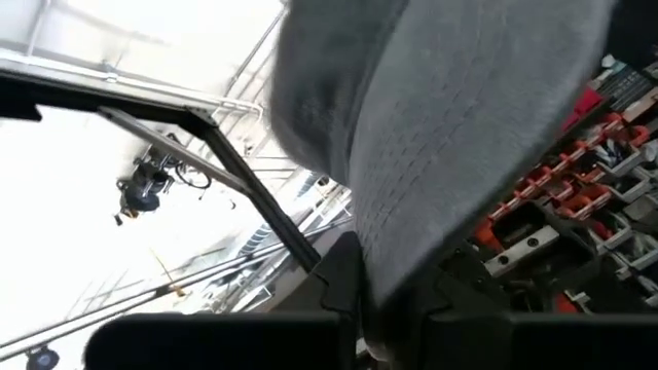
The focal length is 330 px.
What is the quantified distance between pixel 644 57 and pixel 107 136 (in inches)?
218.15

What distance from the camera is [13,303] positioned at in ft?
9.467

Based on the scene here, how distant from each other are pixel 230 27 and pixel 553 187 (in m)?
2.313

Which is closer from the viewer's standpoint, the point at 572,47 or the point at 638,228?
the point at 572,47

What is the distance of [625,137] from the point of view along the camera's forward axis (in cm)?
174.7

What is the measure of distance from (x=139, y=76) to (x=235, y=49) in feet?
2.305

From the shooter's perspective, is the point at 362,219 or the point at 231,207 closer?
the point at 362,219

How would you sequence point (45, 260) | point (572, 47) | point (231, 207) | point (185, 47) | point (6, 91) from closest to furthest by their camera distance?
point (572, 47) < point (6, 91) < point (185, 47) < point (45, 260) < point (231, 207)

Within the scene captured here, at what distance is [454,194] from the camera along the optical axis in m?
0.073

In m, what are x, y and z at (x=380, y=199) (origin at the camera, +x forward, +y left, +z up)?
(0.093, -0.014, -0.004)

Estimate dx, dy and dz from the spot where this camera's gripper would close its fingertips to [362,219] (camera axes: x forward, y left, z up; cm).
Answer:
(-0.9, 0.1, 0.9)

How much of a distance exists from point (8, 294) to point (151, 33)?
102.12 inches

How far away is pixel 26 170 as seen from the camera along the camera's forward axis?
2.083 metres

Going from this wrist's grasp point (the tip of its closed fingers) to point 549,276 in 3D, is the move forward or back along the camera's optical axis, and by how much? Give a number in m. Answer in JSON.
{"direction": "forward", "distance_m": 0.090}

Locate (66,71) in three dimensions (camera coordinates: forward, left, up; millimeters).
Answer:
(1771, 1432, 629)

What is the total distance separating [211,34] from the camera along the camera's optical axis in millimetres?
2227

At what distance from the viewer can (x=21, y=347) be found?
205.7cm

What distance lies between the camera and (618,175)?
5.699ft

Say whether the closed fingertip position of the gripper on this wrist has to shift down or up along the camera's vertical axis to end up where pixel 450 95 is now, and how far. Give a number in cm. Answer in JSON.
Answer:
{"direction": "up", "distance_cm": 4.1}

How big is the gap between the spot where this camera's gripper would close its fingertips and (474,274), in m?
0.123

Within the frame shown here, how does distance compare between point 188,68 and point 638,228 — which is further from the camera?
point 188,68

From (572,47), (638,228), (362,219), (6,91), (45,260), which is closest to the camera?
(572,47)

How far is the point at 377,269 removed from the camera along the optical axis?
87mm

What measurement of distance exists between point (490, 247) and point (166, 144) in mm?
574

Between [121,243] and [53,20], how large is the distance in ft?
7.342

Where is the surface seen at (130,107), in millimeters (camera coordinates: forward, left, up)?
(590, 361, 144)

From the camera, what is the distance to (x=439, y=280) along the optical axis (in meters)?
0.070
